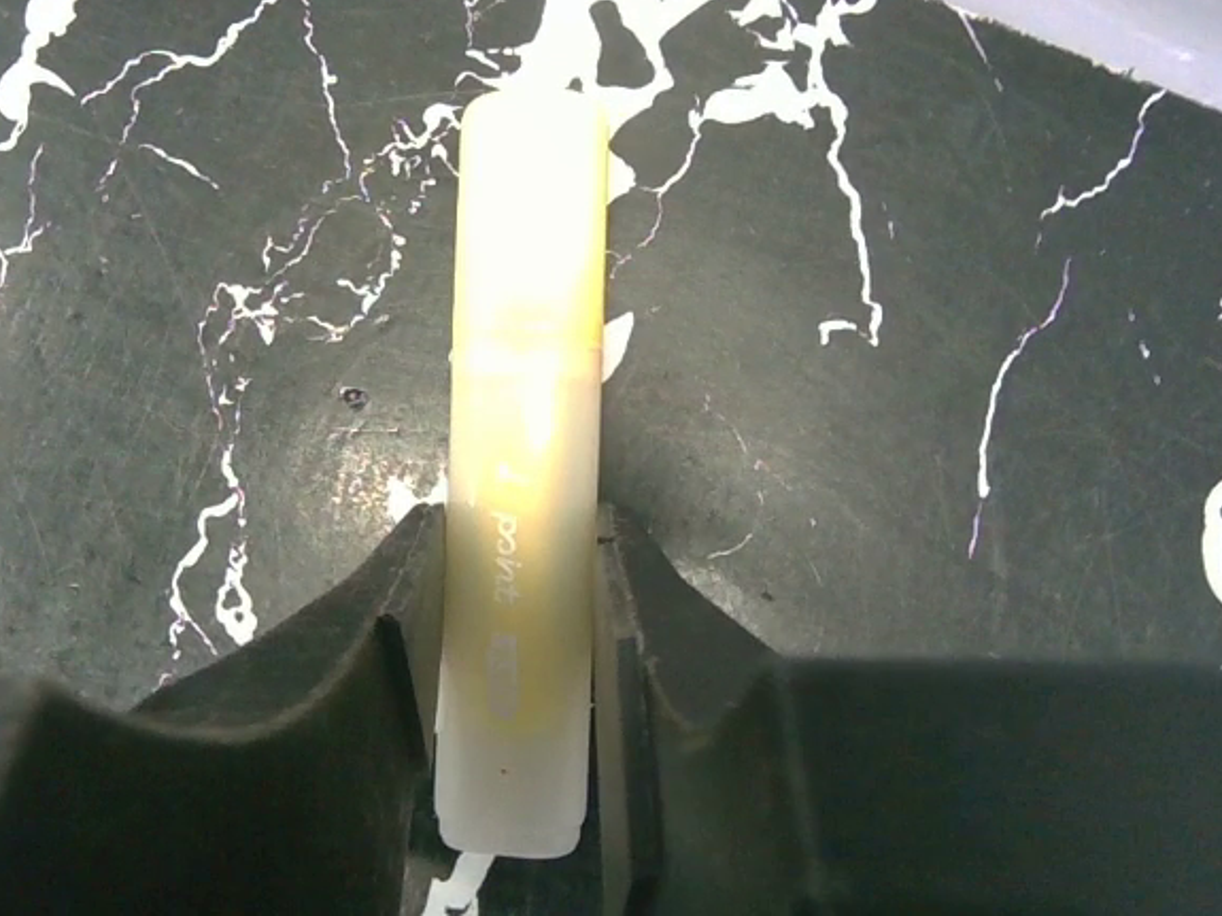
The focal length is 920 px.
### how wide would u say the yellow tube is
In centimetres, please. Digits only.
2.2

### Whats the length of the yellow tube
In centimetres, please. Digits only.
11.7

### What's the range from the camera to the yellow tube (centimetres)? Digits only.
13.8

